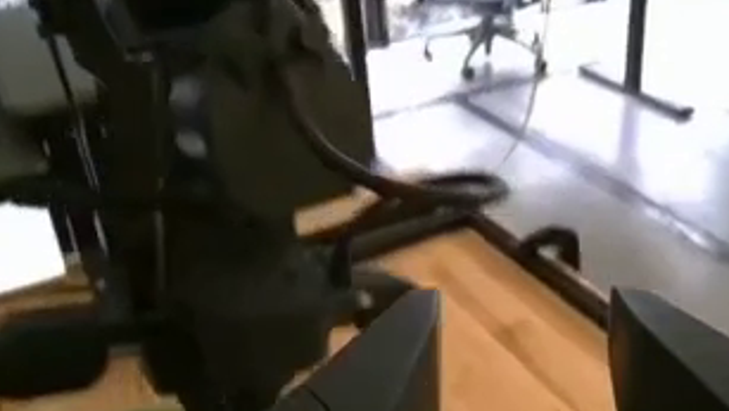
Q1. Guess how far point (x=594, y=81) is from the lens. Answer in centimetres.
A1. 378.1 centimetres.

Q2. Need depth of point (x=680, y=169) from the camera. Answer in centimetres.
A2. 290.9 centimetres.

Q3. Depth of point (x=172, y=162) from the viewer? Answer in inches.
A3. 13.0 inches.

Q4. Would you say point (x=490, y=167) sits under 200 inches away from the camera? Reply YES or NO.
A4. YES.

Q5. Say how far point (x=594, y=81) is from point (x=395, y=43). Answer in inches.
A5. 45.5 inches.

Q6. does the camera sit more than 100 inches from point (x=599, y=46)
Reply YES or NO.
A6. YES.

